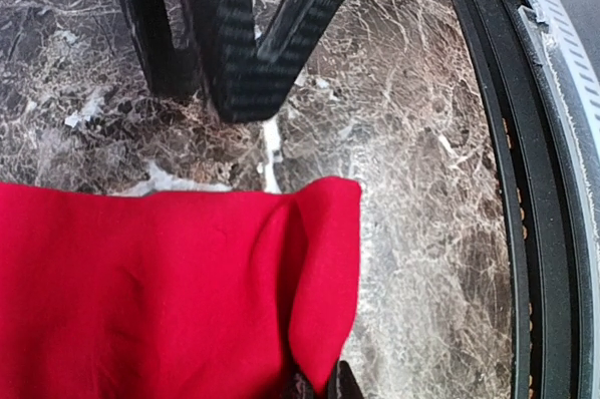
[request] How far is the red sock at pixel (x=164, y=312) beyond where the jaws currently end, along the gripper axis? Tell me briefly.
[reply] Approximately 0.7 cm.
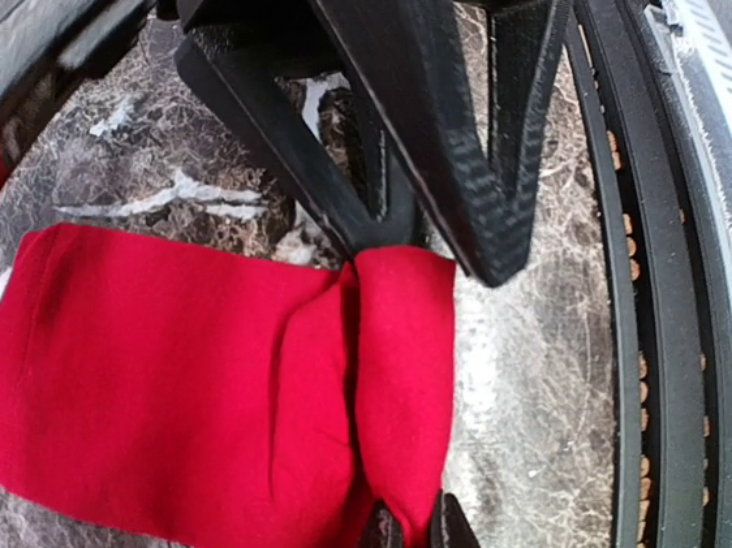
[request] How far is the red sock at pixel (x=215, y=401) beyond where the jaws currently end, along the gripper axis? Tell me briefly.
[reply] Approximately 2.0 cm.
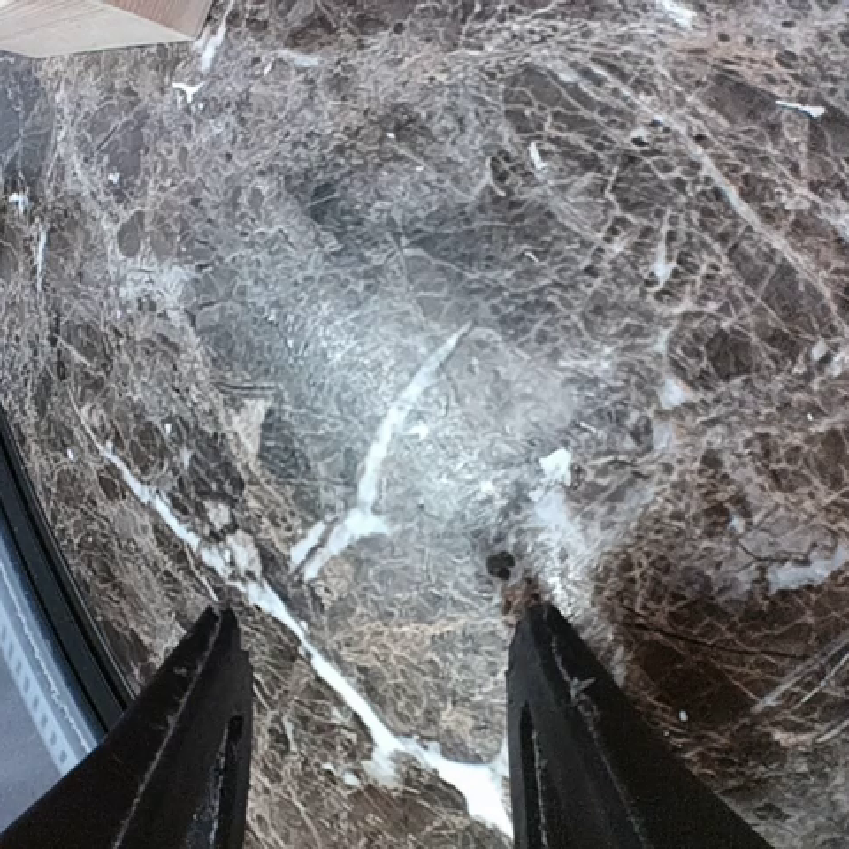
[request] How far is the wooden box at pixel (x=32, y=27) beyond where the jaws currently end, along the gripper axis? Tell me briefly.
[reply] Approximately 16.1 cm.
